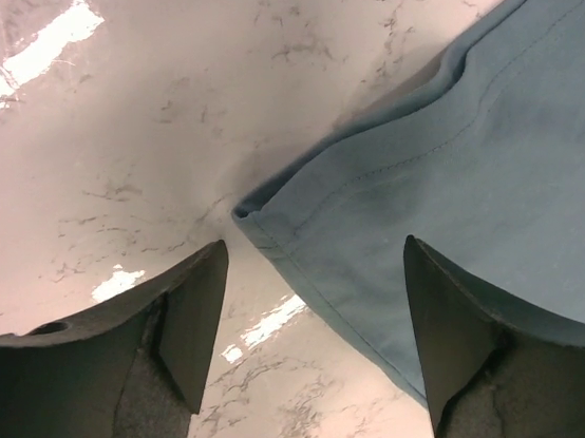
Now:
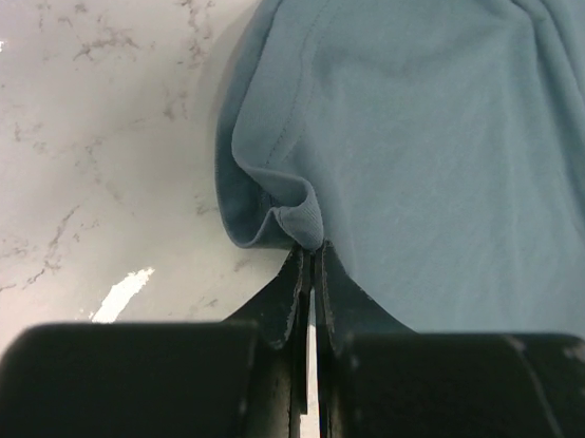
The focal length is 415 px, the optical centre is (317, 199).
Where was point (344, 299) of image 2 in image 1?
on the gripper
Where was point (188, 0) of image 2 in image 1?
[392, 22]
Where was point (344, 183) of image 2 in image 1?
[471, 233]
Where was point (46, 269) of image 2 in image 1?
[186, 242]
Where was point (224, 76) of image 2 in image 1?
[398, 103]
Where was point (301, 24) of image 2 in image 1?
[488, 68]
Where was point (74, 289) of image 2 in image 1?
hidden
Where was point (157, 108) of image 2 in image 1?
[328, 119]
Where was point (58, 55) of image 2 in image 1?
[261, 51]
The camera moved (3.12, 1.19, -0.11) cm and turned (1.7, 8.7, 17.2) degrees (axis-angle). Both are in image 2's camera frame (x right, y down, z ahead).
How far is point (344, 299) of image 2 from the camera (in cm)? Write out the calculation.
Same point in image 1: it moves with the camera, so can't triangulate
Depth ≈ 9.2 cm
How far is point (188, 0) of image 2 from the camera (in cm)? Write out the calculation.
Same point in image 1: (392, 22)
Lens distortion: small
With the camera's turn undone = (392, 22) rotated by (-1.7, -8.7, -17.2) degrees = (276, 33)
Parallax in x = 276 - 188 = 88 px
Pixels from centre = 276 - 317 = -41 px
Depth = (focal length · move right - pixels from centre · move ahead) / parallax = (415 · 3.12 - (-41) · (-0.11)) / 88 = (1294.8 - 4.51) / 88 = 1290.29 / 88 = 14.7 cm
